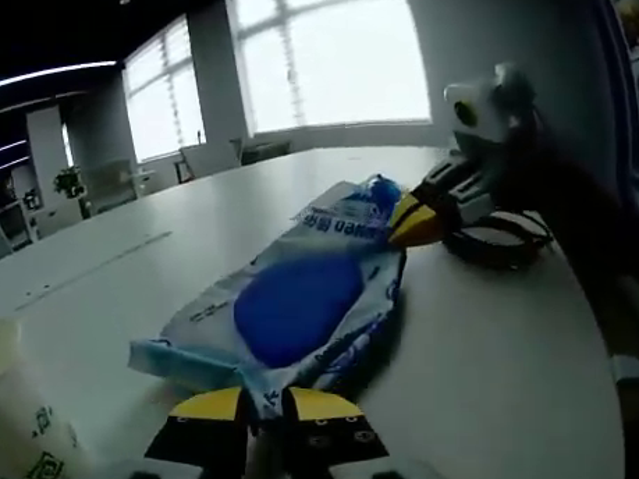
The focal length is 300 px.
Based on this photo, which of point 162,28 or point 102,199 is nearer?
point 102,199

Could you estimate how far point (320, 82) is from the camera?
2343 millimetres

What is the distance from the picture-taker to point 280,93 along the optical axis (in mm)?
2564

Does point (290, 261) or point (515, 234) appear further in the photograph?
point (515, 234)

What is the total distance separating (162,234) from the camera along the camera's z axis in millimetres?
454

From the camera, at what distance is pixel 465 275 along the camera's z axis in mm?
246

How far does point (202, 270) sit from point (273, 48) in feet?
9.265

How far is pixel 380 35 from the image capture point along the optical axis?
192.8 cm

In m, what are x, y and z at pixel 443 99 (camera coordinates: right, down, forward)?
(0.956, -1.032, 1.888)

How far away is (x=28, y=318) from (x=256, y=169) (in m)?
1.001

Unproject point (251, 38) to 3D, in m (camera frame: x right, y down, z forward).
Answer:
(-0.604, -2.066, 2.446)

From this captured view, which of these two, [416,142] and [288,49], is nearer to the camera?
[416,142]

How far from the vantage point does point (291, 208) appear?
1.655ft

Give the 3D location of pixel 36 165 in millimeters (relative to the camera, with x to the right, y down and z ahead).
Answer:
(-4876, -1440, 3275)

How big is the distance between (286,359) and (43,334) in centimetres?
26.0

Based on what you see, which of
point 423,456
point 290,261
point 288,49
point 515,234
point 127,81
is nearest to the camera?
point 423,456

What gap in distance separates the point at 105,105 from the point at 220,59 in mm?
3197

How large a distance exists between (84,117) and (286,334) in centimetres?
681.0

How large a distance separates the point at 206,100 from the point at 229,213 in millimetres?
3039

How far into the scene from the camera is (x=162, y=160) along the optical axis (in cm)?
364.0

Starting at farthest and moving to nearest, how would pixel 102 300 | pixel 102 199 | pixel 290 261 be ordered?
pixel 102 199
pixel 102 300
pixel 290 261

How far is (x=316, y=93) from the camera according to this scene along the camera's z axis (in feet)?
7.867

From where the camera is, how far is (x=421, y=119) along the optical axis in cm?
208.0
